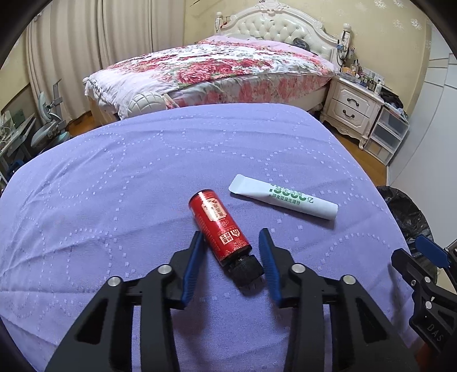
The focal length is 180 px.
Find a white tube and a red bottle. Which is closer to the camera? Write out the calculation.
White tube: pixel (272, 194), depth ≈ 14.0 cm
Red bottle: pixel (230, 245), depth ≈ 10.2 cm
Compare the depths: 10.2 < 14.0
Closer to the camera: red bottle
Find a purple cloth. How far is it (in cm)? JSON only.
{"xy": [99, 207], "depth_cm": 13.7}
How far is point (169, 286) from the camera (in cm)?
6.8
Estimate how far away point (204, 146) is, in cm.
19.3
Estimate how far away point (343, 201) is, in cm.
14.8
